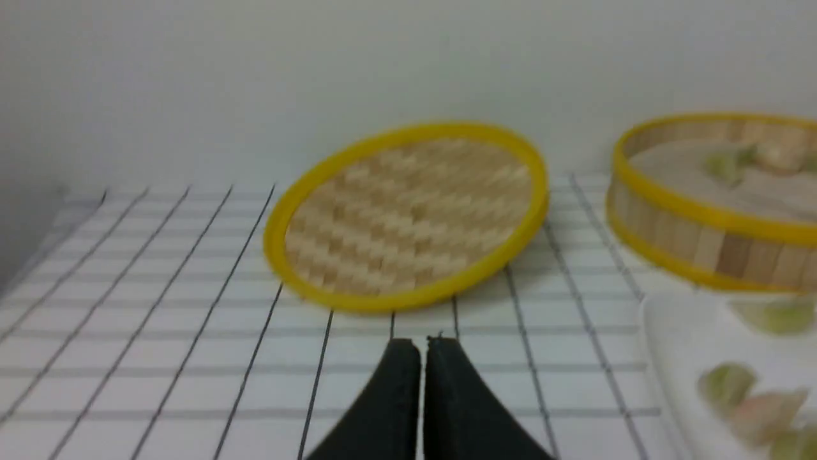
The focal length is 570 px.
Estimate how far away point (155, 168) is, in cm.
65.1
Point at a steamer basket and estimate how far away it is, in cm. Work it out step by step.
Pixel: (410, 216)
Edge pixels: (267, 256), (546, 181)
Apparent size = √((546 - 267)² + (256 - 181)²) = 289 px
Actual size ≈ 24.4 cm
Distance from the camera = focal length × actual size / apparent size = 570 × 24.4 / 289 = 48.1 cm
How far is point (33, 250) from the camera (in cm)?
56.3
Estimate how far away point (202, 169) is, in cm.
65.1
